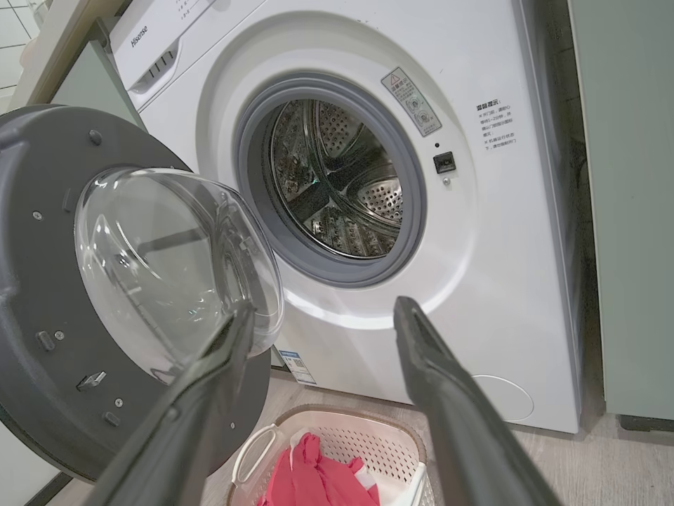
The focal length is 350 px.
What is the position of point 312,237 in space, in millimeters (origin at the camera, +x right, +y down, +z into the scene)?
(-48, -30, 674)

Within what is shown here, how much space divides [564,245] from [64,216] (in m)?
0.513

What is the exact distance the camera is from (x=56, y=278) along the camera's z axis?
257mm

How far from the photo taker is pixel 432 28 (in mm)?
333

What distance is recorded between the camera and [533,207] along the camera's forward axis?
38.1cm

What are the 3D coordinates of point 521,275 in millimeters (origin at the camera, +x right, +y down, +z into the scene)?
(228, 28, 431)

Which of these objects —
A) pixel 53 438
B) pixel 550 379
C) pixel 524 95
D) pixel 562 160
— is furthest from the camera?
pixel 550 379

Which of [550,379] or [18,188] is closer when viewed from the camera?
[18,188]

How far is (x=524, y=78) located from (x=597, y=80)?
59mm

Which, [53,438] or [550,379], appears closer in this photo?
[53,438]

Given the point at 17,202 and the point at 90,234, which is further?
the point at 90,234

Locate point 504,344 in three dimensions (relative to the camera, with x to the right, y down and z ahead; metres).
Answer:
(0.241, 0.132, 0.503)

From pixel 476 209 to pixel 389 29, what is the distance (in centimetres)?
22.3

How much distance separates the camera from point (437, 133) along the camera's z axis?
40.2 centimetres

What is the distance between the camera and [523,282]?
1.430ft

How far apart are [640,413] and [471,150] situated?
1.413 ft

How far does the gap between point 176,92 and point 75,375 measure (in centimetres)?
46.5

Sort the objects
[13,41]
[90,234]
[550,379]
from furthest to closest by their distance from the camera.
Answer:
[13,41] > [550,379] > [90,234]

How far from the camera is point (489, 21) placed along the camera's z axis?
310 millimetres

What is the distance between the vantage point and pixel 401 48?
1.183ft

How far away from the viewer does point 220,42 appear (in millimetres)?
453

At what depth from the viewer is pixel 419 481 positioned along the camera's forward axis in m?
0.416

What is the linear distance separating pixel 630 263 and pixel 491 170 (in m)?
0.178
